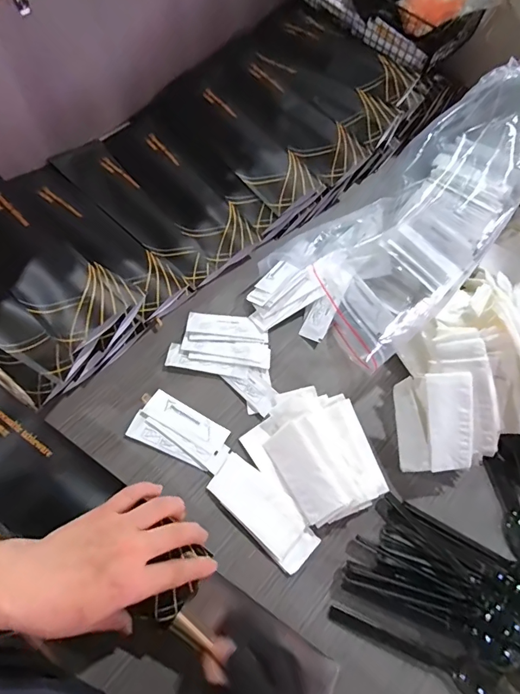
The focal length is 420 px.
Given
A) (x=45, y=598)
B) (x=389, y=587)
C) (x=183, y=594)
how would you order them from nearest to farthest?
(x=45, y=598) < (x=183, y=594) < (x=389, y=587)

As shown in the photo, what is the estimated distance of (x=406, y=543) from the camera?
439 mm

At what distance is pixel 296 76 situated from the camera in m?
0.59

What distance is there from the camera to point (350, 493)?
0.42 meters

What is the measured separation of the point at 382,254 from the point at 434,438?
0.22m

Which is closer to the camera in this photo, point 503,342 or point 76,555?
point 76,555

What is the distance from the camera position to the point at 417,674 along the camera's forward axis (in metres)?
0.40

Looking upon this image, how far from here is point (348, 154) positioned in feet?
1.79

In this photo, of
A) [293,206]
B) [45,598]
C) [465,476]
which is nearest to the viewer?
[45,598]

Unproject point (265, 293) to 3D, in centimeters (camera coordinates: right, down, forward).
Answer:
(0.6, -6.5, 50.2)

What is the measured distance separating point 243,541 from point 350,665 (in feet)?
0.46

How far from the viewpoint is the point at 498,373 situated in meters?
0.43

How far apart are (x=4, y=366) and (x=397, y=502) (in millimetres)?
438

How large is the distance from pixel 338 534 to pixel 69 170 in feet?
1.85

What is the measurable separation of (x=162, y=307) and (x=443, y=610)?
411 millimetres

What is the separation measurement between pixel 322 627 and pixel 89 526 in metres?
0.24

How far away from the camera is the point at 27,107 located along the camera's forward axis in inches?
19.40

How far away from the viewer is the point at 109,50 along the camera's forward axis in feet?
1.66

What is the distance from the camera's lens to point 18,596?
11.30 inches

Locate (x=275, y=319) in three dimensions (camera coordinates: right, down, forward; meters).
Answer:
(0.019, -0.034, 0.506)

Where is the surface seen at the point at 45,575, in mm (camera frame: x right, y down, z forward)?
(-145, 153, 298)

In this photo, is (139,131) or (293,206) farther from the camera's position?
(139,131)

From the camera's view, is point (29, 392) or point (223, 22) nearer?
point (29, 392)
